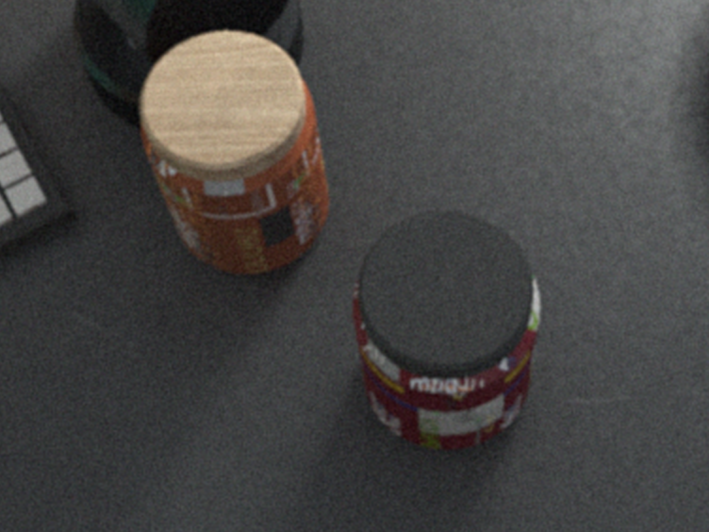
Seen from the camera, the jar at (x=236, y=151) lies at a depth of 23.9 inches.
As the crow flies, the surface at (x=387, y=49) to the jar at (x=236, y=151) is 7.0 inches.
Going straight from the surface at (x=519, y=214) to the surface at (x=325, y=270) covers 4.1 inches.
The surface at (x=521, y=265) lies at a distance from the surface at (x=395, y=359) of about 2.7 inches.
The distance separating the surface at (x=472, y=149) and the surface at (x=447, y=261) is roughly 6.1 inches.
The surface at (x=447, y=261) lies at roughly 22.9 inches from the camera.
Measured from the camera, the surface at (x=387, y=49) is 29.7 inches away.
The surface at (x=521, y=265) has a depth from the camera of 22.8 inches.
